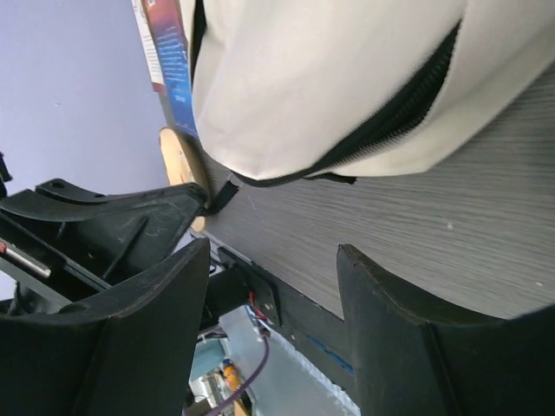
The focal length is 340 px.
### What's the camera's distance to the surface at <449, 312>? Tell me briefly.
In camera coordinates, the surface at <449, 312> has a depth of 0.071m.

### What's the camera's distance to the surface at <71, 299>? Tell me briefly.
In camera coordinates, the surface at <71, 299> has a depth of 0.203m.

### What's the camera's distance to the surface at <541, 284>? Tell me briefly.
In camera coordinates, the surface at <541, 284> has a depth of 0.159m.

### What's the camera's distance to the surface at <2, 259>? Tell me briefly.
In camera coordinates, the surface at <2, 259> has a depth of 0.197m.

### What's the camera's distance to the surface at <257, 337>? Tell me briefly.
In camera coordinates, the surface at <257, 337> has a depth of 0.573m.

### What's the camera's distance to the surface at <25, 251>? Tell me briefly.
In camera coordinates, the surface at <25, 251> has a depth of 0.198m.

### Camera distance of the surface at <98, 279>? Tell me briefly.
The surface at <98, 279> appears at a camera distance of 0.209m.

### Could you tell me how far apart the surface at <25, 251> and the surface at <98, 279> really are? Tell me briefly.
The segment joining the surface at <25, 251> and the surface at <98, 279> has a length of 0.043m.

